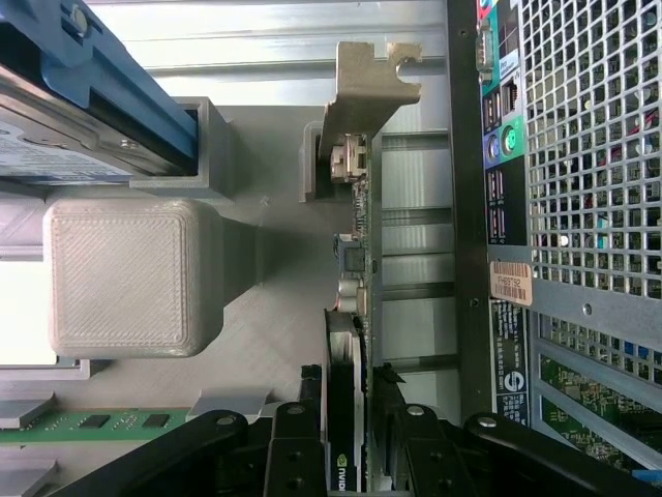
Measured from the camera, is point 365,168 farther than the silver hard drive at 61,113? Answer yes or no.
Yes.
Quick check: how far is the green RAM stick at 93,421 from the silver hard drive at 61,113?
About 0.162 m.
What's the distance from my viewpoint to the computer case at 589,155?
About 0.127 m.
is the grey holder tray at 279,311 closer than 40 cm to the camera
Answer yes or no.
Yes.
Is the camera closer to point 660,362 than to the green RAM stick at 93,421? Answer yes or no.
Yes.
